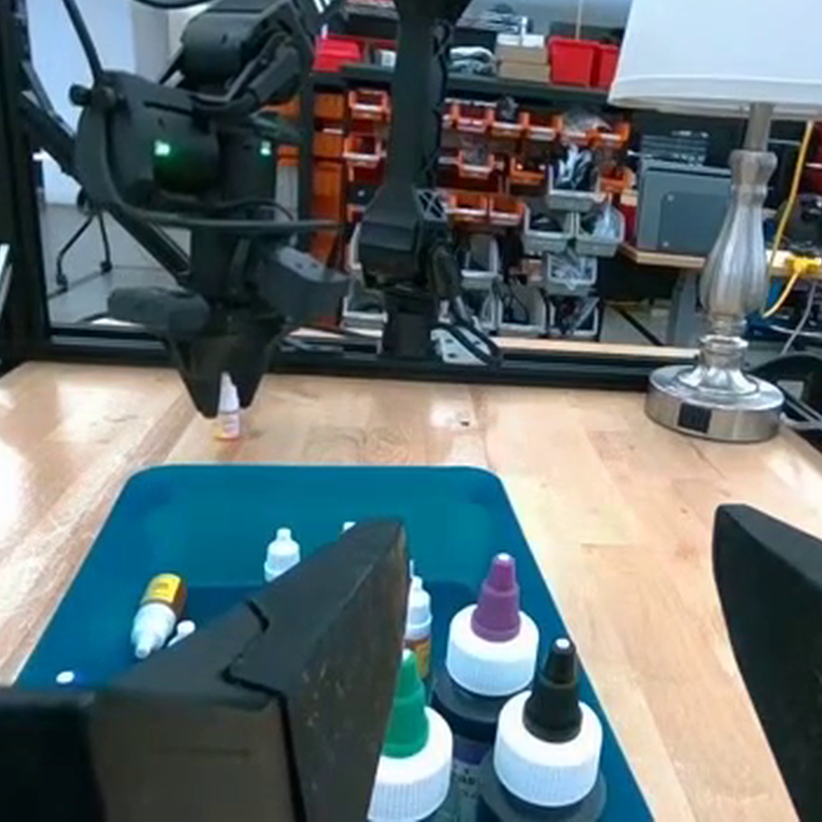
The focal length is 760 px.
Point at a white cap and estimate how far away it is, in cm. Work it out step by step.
Pixel: (546, 771)
Endpoints: (495, 744), (599, 761)
Apparent size = √((599 - 495)² + (761 - 744)²) = 105 px
Actual size ≈ 2.7 cm
Depth = focal length × actual size / apparent size = 760 × 2.7 / 105 = 19.5 cm
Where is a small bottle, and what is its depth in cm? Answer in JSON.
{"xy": [162, 603], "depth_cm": 35.7}
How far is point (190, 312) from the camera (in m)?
0.476
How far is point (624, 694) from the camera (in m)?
0.354
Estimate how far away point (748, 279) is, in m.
0.686
